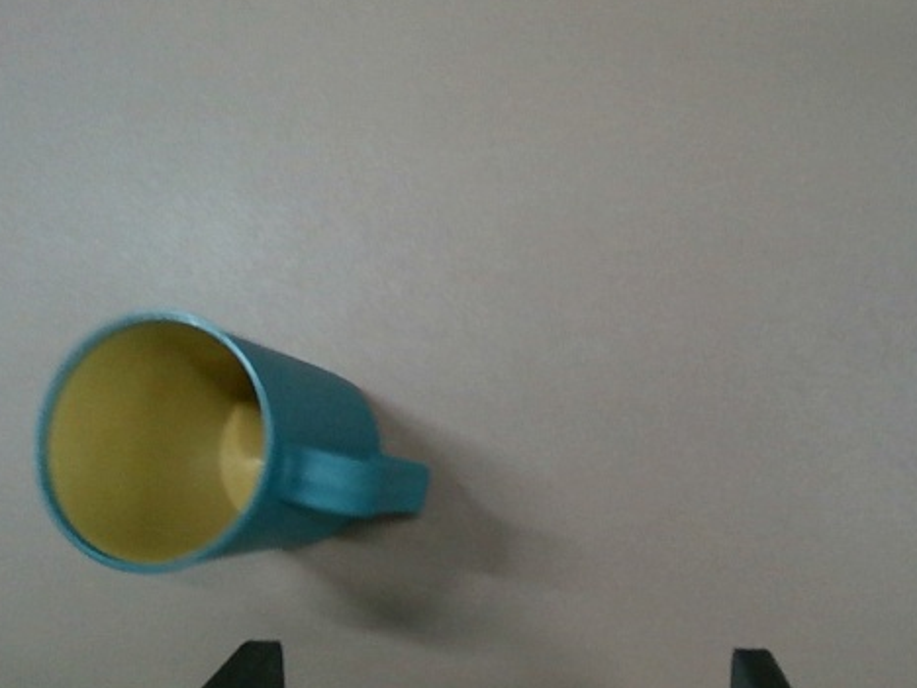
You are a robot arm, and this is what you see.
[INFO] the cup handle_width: 19 mm
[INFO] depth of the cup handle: 239 mm
